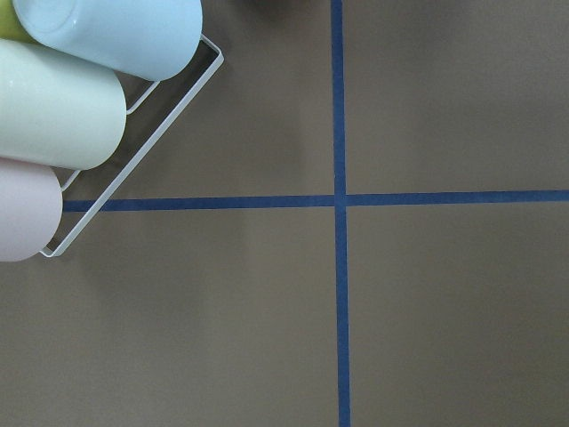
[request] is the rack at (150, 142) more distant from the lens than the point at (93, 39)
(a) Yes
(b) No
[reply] a
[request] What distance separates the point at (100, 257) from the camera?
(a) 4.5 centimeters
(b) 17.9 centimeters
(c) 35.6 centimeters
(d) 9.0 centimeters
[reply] c
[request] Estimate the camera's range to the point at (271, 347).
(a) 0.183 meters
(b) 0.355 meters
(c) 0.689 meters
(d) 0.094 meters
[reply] b
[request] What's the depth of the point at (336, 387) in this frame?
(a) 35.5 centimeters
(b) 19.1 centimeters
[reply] a
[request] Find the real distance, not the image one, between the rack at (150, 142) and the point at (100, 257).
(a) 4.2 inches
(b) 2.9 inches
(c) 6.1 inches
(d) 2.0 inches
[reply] a
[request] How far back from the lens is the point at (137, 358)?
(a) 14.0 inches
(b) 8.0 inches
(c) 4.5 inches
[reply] a
